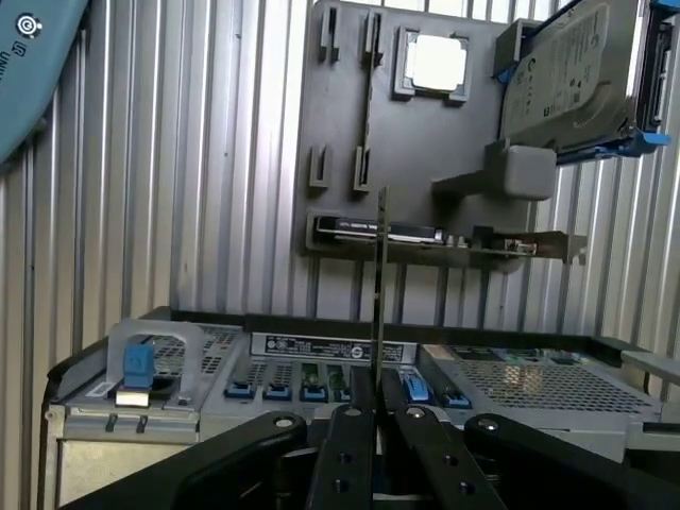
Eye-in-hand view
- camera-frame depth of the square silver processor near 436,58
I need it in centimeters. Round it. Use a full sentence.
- In this image, the depth of the square silver processor near 436,58 is roughly 34 cm.
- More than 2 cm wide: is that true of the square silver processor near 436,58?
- yep
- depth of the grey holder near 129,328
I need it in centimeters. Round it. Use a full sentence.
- The grey holder near 129,328 lies at roughly 23 cm from the camera.
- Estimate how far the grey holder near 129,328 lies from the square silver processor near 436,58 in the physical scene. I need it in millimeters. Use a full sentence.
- The distance from the square silver processor near 436,58 to the grey holder near 129,328 is 306 mm.
